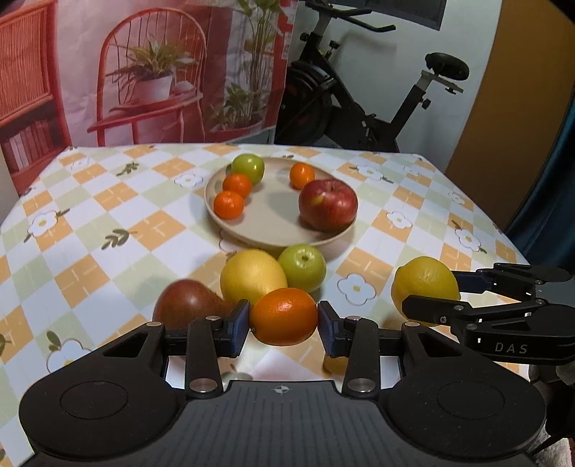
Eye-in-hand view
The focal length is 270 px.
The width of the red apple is 3 in.
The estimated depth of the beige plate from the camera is 13 in.
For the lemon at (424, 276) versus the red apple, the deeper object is the red apple.
